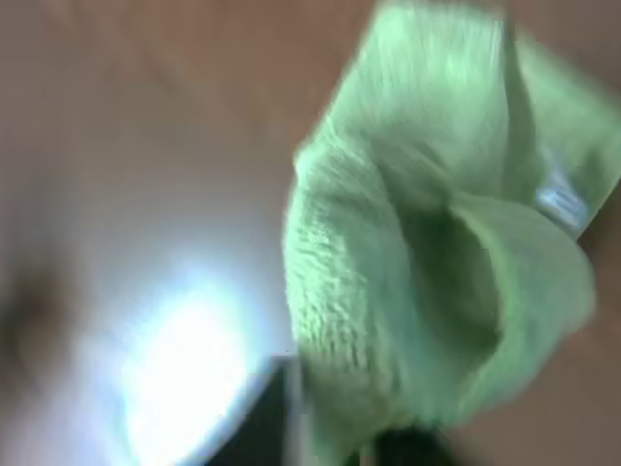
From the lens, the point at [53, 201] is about 318 mm away.
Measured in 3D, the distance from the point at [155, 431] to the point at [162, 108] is 230 mm.
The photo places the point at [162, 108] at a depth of 304 mm.
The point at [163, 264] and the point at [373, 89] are 188 mm apart.
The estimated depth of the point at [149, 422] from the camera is 300 mm.
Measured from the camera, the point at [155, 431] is 299 mm away.
